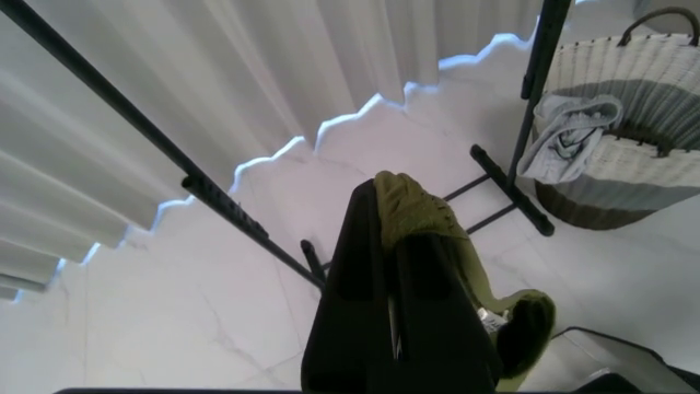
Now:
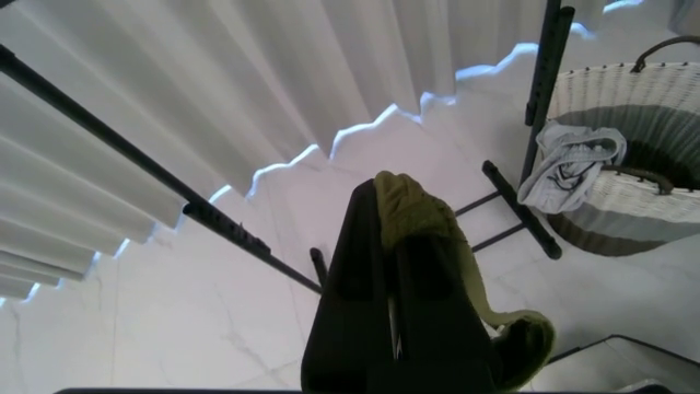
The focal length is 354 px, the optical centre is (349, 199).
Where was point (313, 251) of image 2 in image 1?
[304, 243]
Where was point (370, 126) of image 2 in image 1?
[354, 116]
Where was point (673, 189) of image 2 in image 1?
[671, 151]
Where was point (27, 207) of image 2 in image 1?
out of view
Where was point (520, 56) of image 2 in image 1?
[498, 46]
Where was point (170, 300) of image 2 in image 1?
[148, 305]
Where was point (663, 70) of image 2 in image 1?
[647, 43]
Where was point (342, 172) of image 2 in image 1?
[329, 163]
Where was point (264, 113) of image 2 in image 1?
[247, 102]
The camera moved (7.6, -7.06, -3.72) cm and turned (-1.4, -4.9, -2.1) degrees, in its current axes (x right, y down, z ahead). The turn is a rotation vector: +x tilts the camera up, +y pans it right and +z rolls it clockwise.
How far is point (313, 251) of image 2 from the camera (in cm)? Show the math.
Match in image 1: (304, 243)
Lens distortion: small
Without the rotation = (304, 243) rotated by (1.4, 4.9, 2.1) degrees = (333, 233)
Shift in x = 333 − 313 = 20 px
Pixels from centre = 333 − 349 = -16 px
Depth = (focal length × move right − pixels from centre × move ahead) ÷ shift = (354 × 7.6 − (-16) × (-3.72)) ÷ 20 = (2690.4 − 59.52) ÷ 20 = 2630.88 ÷ 20 = 131.5 cm
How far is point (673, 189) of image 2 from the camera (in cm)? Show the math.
Match in image 1: (671, 151)
Lens distortion: small
Without the rotation = (671, 151) rotated by (1.4, 4.9, 2.1) degrees = (734, 151)
Shift in x = 734 − 673 = 61 px
Pixels from centre = 734 − 349 = 385 px
Depth = (focal length × move right − pixels from centre × move ahead) ÷ shift = (354 × 7.6 − 385 × (-3.72)) ÷ 61 = (2690.4 − (-1432.2)) ÷ 61 = 4122.6 ÷ 61 = 67.6 cm
